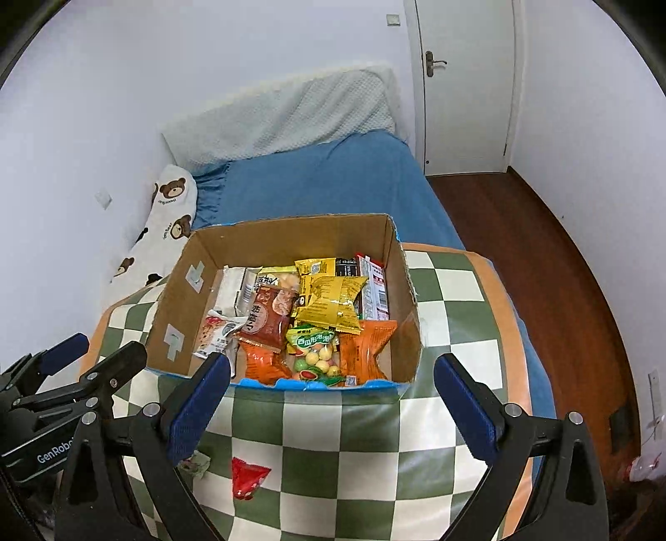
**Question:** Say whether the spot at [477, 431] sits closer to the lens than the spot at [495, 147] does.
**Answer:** Yep.

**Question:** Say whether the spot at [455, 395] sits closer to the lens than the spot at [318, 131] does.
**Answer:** Yep.

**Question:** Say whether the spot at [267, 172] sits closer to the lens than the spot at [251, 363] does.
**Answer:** Nope.

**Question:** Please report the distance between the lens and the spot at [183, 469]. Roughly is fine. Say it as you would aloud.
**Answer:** Twenty-nine centimetres.

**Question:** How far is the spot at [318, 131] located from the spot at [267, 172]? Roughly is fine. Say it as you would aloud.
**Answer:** Forty-four centimetres.

